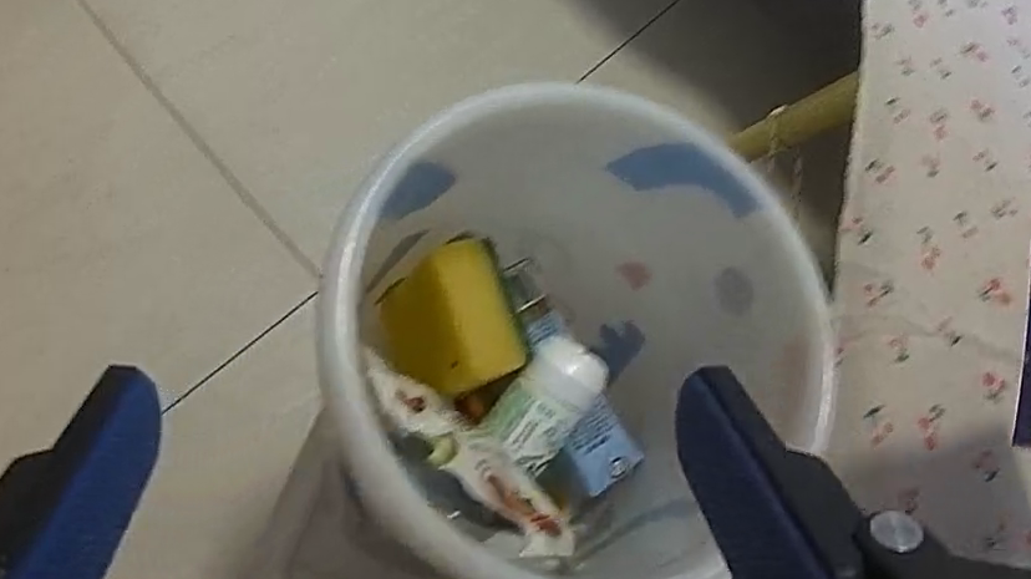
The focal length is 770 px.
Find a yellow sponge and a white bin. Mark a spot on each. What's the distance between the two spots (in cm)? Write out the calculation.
Yellow sponge: at (450, 325), depth ≈ 30.5 cm
White bin: at (671, 257), depth ≈ 32.1 cm
Difference across the image ≈ 10.1 cm
Depth difference = 32.1 - 30.5 = 1.6 cm
Distance = sqrt(difference across the image^2 + depth difference^2) = sqrt(10.1^2 + 1.6^2) = 10.2 cm
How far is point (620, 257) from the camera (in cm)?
34.7
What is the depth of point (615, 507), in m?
0.334
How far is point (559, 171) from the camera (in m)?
0.312
